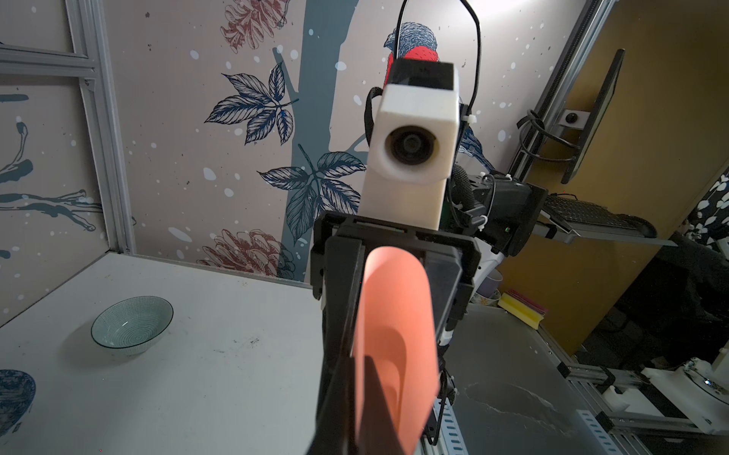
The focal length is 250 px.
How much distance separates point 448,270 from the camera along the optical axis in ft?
0.429

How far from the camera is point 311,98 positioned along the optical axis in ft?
1.986

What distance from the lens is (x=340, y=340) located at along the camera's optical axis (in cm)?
10.7

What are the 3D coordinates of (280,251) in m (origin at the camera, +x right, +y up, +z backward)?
(-0.242, -0.084, -0.778)

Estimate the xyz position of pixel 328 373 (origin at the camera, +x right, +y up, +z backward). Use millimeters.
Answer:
(-12, -56, -100)

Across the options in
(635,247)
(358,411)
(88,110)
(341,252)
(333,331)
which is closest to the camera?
(358,411)

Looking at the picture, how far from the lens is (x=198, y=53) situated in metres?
0.552

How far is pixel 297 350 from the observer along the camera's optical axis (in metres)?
0.561

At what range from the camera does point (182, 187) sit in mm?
676

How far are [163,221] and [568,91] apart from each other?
1088 mm

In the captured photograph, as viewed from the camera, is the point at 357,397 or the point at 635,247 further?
the point at 635,247

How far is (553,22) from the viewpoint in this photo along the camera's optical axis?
0.573 meters

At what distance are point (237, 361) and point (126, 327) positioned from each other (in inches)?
8.40

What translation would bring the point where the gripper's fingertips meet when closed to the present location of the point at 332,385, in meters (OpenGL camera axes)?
(-0.009, 0.004, 0.017)

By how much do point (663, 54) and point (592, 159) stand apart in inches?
10.48

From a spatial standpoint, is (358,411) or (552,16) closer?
(358,411)

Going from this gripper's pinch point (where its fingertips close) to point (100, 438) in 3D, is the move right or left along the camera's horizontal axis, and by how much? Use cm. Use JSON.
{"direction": "left", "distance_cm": 37.1}

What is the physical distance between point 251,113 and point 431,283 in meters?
0.626

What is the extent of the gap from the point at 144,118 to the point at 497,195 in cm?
76.2

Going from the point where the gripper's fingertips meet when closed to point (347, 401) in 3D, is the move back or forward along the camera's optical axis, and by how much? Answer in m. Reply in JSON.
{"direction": "back", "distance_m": 0.029}

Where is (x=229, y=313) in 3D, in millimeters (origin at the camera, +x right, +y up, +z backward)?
(-306, -201, -600)

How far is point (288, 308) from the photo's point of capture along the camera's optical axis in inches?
25.82

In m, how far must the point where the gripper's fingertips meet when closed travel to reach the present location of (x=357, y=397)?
0.032

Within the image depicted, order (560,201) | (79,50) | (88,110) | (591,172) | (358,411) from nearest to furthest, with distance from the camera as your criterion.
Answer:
(358,411), (79,50), (88,110), (560,201), (591,172)

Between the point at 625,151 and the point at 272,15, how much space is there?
3.359ft

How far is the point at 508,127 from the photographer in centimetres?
66.7
